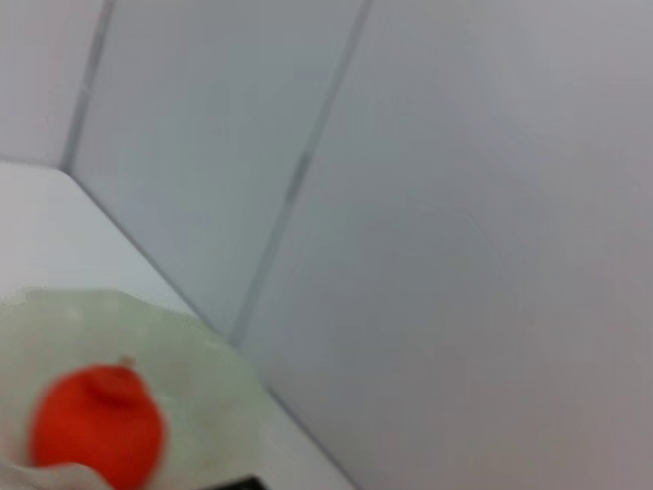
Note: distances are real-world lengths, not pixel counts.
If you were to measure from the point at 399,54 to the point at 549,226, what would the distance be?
18.4cm

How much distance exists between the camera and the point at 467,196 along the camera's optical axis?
1.568 ft

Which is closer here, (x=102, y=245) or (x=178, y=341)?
(x=178, y=341)

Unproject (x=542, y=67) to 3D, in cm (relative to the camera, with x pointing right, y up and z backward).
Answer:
(14.4, 11.8, -44.1)

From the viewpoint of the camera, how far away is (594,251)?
0.417 meters

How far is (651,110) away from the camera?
0.394 metres

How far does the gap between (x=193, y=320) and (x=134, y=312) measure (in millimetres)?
49

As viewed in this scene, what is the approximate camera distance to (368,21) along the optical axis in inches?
21.32

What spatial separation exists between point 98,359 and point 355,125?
0.282 m

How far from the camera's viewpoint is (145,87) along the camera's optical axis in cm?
76.7

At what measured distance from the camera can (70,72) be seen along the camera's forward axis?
840 mm

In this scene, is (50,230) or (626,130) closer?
(626,130)

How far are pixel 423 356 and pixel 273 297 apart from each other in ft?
0.565

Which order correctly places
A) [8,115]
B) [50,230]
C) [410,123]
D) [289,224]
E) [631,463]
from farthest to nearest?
[8,115] > [50,230] > [289,224] > [410,123] > [631,463]

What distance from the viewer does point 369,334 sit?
21.18 inches

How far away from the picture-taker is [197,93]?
2.294 feet

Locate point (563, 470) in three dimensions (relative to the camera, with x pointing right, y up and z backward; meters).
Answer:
(0.152, -0.145, -0.429)

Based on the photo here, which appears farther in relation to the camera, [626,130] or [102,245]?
[102,245]

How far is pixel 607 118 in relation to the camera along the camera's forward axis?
412mm

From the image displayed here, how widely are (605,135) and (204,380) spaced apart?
354 millimetres

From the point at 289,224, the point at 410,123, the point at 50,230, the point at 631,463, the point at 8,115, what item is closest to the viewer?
the point at 631,463

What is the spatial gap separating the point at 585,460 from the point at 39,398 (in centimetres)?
35.2

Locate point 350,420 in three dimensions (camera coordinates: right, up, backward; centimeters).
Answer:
(2.0, -14.5, -55.2)
